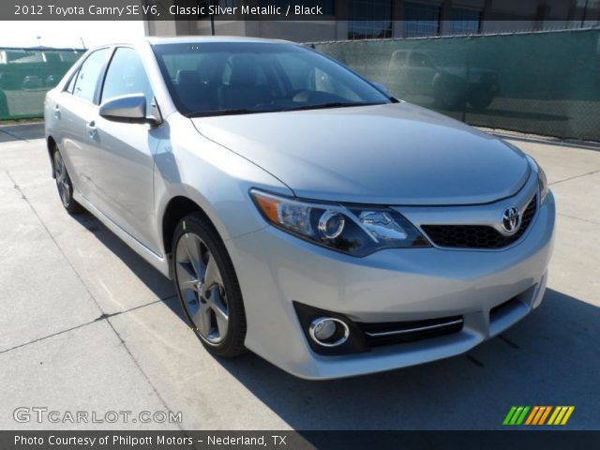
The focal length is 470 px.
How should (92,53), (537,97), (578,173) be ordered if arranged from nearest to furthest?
1. (92,53)
2. (578,173)
3. (537,97)

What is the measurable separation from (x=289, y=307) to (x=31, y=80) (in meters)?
13.7

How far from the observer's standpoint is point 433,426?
195 cm

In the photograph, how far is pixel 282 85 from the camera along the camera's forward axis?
3.12m

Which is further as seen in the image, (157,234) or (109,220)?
(109,220)

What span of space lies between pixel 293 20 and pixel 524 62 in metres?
21.5

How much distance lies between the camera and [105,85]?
339cm

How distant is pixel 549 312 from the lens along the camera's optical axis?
270cm

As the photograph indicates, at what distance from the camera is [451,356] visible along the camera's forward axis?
1837 mm

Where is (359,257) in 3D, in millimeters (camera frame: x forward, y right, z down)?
(1696, 216, 118)

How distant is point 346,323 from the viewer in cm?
177

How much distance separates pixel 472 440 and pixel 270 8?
2758 centimetres

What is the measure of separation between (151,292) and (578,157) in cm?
615

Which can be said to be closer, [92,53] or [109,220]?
[109,220]

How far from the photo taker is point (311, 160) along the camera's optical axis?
1940 millimetres

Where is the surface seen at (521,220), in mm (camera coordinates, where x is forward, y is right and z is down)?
(2021, 960, -18)

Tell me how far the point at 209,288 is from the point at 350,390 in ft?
2.66

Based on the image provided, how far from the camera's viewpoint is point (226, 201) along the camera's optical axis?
75.7 inches

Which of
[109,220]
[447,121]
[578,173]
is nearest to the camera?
[447,121]

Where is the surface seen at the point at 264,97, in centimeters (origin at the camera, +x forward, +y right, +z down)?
(288, -22, -78)

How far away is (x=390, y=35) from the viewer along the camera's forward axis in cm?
3175

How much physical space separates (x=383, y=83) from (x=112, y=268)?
7930 millimetres

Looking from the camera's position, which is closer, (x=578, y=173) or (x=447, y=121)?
(x=447, y=121)
